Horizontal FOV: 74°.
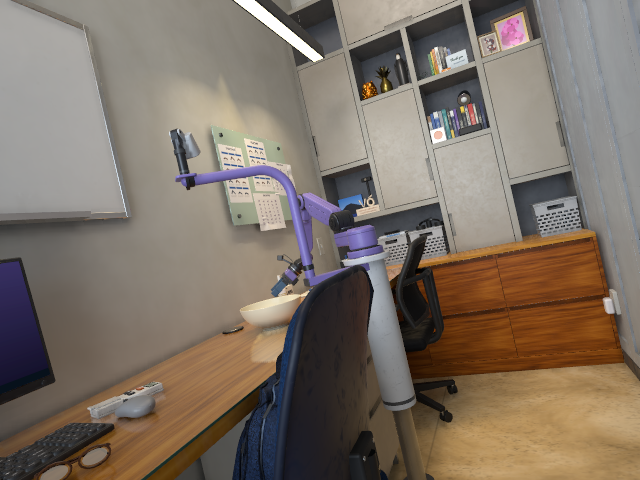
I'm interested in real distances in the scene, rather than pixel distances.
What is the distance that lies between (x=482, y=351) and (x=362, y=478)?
6.873 ft

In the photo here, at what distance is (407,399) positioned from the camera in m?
1.424

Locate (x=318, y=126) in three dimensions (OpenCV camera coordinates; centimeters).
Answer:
(-1.1, -86.7, 322.3)

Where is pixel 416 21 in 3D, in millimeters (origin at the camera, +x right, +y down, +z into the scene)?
(661, -1496, 2890)

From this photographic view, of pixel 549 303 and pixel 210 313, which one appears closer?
pixel 210 313

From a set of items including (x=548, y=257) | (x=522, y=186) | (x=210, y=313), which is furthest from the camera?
(x=522, y=186)

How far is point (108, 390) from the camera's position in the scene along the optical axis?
50.40 inches

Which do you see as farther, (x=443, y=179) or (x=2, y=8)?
(x=443, y=179)

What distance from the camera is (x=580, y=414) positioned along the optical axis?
197.9 centimetres

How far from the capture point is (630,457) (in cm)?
160.7

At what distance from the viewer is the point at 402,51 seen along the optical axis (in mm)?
3233

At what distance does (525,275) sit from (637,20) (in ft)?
5.179

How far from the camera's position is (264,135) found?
261.2cm

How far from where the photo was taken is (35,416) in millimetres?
1100

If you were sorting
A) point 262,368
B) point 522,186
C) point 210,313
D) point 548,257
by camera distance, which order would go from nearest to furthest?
point 262,368
point 210,313
point 548,257
point 522,186

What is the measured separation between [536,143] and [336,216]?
180.5cm

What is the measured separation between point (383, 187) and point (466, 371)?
1370 millimetres

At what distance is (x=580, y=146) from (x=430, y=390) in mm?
1670

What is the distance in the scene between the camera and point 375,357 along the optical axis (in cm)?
144.8

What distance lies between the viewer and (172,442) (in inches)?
30.65

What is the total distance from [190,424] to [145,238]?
0.898 metres

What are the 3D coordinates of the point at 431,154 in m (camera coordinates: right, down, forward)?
(0.774, -0.594, 2.931)

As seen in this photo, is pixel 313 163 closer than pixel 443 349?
No
